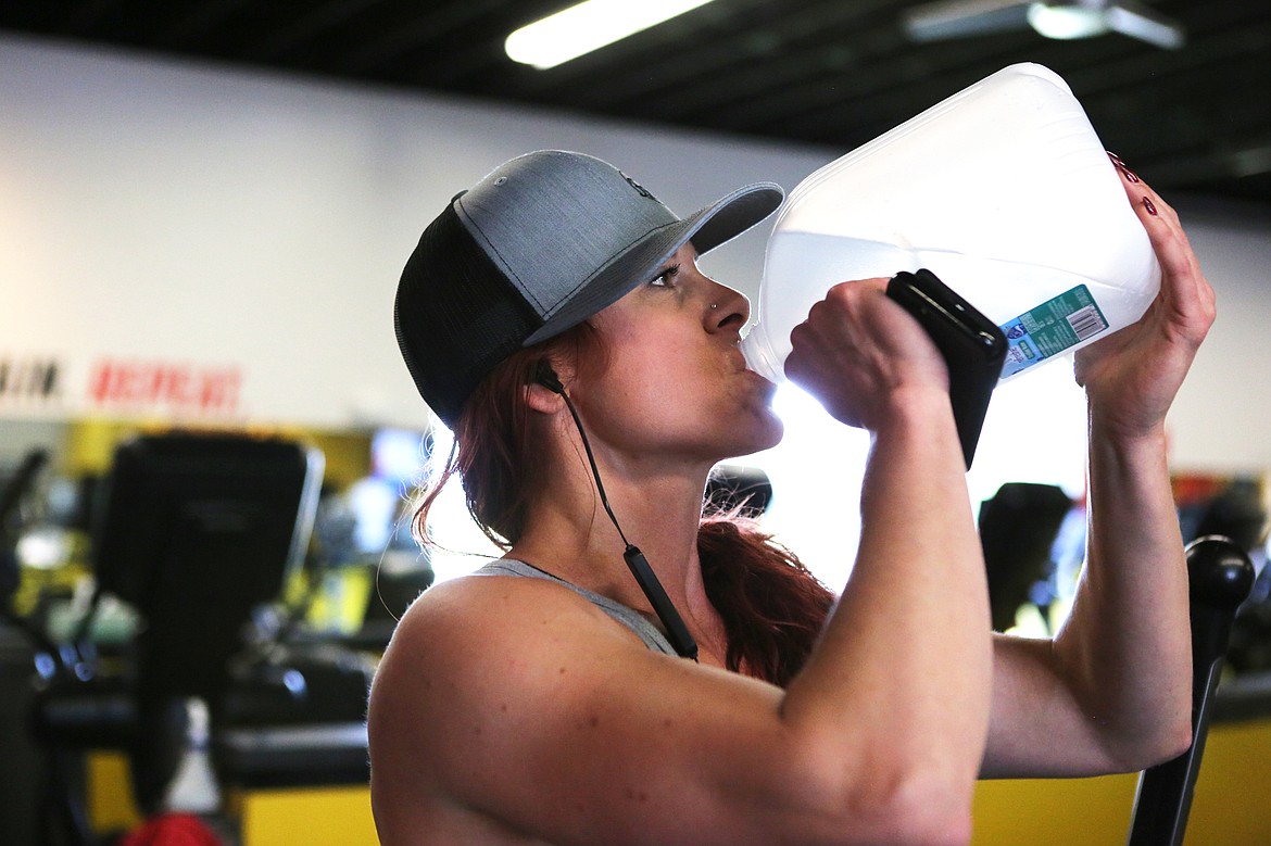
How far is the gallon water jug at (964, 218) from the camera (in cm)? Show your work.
Edges: (743, 352), (1117, 173)
Real size: about 35.8 cm
Apparent size = sqrt((1117 - 743)^2 + (352 - 173)^2) = 415 px
Focal length: about 1280 px
Depth = focal length * real size / apparent size = 1280 * 35.8 / 415 = 110.4 cm
